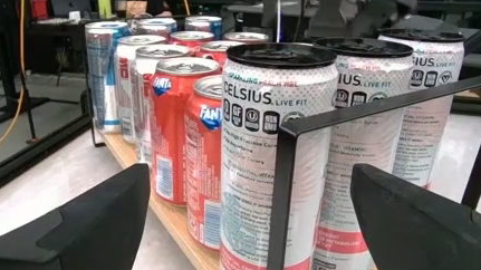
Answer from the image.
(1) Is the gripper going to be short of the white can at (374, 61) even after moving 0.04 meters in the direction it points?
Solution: Yes
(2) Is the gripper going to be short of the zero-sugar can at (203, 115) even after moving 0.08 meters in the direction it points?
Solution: Yes
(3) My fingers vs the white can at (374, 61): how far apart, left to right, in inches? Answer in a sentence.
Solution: Relative to the jaws, the side-to-side position of the white can at (374, 61) is 2.8 inches to the right.
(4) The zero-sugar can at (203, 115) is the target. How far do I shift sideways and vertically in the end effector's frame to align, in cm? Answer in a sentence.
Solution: In the end effector's frame, pointing the fingers straight at the zero-sugar can at (203, 115) calls for a shift of 1.8 centimeters to the left and 2.3 centimeters down.
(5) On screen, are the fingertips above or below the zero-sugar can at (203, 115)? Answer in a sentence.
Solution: The fingertips appear below the zero-sugar can at (203, 115) in the 2D image.
